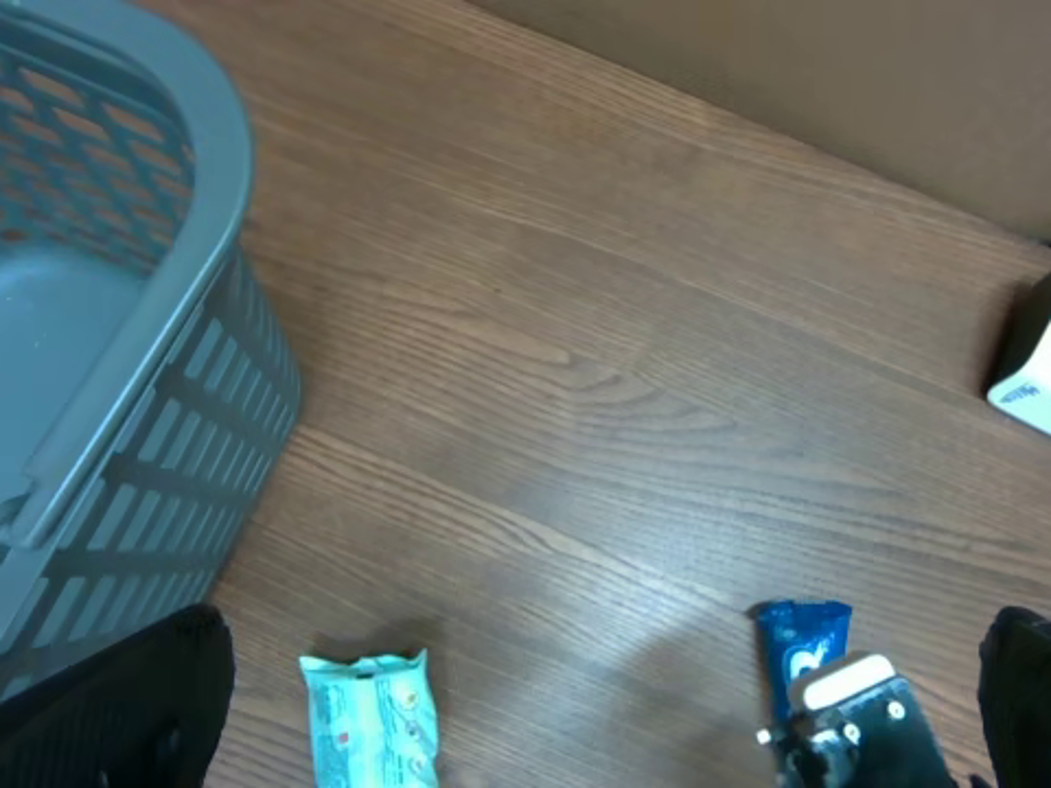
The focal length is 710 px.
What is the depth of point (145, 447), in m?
0.264
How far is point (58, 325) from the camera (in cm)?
47.1
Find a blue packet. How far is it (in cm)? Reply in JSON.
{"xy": [800, 624], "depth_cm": 46.8}
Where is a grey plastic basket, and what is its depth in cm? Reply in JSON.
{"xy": [99, 384], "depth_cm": 21.4}
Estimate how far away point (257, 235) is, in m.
0.515
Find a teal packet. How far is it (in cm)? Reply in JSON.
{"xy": [366, 697], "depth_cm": 41.1}
